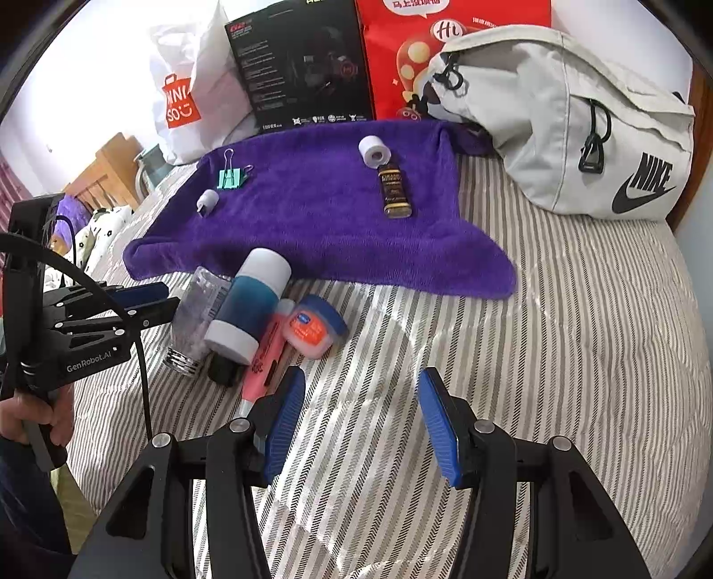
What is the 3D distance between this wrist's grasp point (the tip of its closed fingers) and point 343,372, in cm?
4.3

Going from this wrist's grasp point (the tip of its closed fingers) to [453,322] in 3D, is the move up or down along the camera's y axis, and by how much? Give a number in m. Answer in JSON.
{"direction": "up", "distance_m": 0.024}

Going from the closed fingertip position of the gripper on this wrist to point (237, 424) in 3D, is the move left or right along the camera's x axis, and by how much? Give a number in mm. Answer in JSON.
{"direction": "left", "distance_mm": 41}

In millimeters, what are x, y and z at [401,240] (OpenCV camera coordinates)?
(24, -39, 168)

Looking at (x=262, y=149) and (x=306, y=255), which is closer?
(x=306, y=255)

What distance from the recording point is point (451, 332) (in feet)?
0.563

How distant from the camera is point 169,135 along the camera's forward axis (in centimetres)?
34.1

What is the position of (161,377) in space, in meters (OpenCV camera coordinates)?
(-0.174, 0.065, 0.184)

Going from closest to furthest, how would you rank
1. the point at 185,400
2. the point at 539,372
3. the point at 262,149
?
the point at 539,372 < the point at 185,400 < the point at 262,149

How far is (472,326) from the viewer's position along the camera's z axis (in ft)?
0.562

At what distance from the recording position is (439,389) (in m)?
0.099

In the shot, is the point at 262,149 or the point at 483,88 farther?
the point at 262,149

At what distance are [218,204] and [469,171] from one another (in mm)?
298

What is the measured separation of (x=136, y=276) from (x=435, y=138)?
0.385 m

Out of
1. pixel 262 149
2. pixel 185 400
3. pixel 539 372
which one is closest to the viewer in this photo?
pixel 539 372

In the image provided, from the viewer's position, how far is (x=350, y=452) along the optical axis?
14.2 cm

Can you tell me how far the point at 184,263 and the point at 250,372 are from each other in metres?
0.143

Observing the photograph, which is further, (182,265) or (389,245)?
(182,265)

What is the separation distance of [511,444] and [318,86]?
442 millimetres

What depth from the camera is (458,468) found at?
0.064 meters

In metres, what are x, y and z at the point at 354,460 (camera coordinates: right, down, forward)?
(-0.004, 0.090, 0.139)

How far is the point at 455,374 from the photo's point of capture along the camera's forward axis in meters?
0.157

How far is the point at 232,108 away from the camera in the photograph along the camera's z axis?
337 mm

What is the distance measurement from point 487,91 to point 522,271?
16.7 cm

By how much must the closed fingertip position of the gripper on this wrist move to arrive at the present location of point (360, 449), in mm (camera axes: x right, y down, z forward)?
(-2, 48, 13)

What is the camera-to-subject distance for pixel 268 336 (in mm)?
175

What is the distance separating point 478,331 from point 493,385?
0.038 meters
